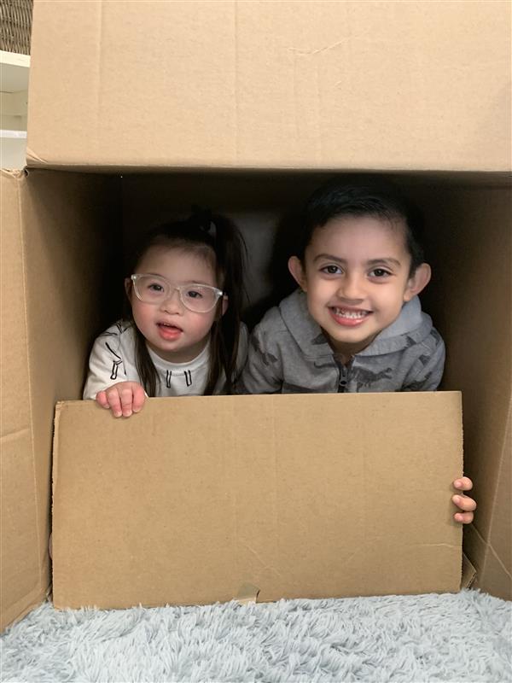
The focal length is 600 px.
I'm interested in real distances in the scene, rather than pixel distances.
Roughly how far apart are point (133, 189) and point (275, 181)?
0.88 feet

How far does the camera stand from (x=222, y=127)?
1.82ft

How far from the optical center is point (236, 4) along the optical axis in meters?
0.56

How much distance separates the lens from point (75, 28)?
0.54 meters

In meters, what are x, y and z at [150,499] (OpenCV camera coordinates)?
(-0.11, 0.17, 0.64)

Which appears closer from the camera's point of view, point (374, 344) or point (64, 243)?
point (64, 243)

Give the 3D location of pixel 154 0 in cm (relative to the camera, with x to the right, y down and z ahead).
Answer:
(-9, -31, 55)

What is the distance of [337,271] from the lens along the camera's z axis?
2.58 feet

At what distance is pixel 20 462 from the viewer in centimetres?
60

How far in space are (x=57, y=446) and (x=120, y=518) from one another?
102mm

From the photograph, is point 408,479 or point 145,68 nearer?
point 145,68

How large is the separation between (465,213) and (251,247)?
0.41m

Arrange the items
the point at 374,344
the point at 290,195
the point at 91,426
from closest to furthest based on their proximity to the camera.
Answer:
the point at 91,426 < the point at 374,344 < the point at 290,195

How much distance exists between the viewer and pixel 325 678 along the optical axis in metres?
0.55

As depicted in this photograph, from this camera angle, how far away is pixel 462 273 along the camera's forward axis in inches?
32.9

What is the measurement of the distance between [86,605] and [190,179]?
0.70 metres

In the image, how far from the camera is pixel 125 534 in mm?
633

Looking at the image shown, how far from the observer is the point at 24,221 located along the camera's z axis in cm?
58

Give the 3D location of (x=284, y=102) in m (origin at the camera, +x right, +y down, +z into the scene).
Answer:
(0.03, -0.22, 0.56)

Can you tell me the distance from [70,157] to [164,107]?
0.32 feet

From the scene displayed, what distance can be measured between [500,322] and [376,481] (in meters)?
0.23

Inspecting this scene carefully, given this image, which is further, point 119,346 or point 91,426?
point 119,346

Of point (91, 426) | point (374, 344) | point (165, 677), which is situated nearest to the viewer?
point (165, 677)
